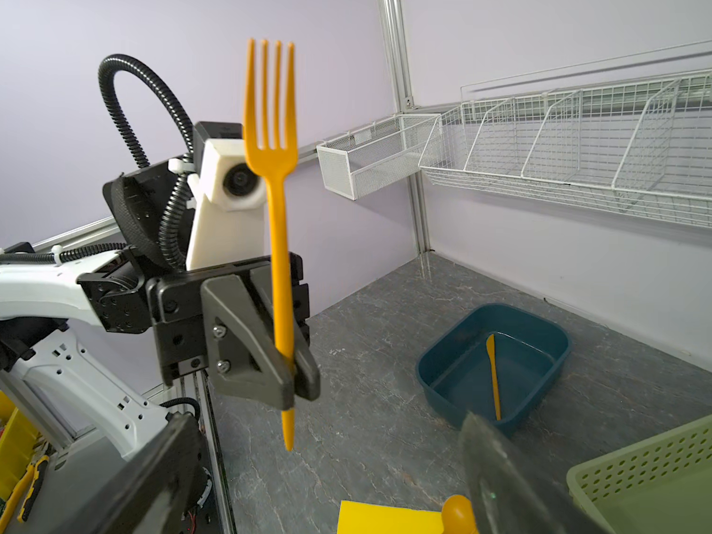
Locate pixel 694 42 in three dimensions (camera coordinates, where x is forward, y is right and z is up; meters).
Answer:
(0.426, 0.420, 0.265)

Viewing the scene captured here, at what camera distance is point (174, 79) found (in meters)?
0.576

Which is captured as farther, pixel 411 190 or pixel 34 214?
pixel 411 190

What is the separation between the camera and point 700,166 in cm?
46.5

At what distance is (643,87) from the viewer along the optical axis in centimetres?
47.2

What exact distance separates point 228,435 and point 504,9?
0.896 meters

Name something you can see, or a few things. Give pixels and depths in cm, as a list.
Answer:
- dark teal bin (531, 332): 62.3 cm
- orange fork (278, 225): 13.3 cm
- orange knife (492, 376): 59.3 cm

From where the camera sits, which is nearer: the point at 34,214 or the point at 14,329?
the point at 14,329

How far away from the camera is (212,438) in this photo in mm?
601

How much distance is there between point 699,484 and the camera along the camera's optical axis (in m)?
0.424

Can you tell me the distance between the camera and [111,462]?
0.595 meters

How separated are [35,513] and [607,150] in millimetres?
1141

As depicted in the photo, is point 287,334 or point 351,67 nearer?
point 287,334

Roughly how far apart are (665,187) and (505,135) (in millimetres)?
264

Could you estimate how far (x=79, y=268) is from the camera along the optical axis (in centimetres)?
29.2

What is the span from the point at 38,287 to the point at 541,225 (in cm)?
82.7

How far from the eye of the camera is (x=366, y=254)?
945mm

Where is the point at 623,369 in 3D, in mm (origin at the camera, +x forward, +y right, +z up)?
(567, 428, -154)
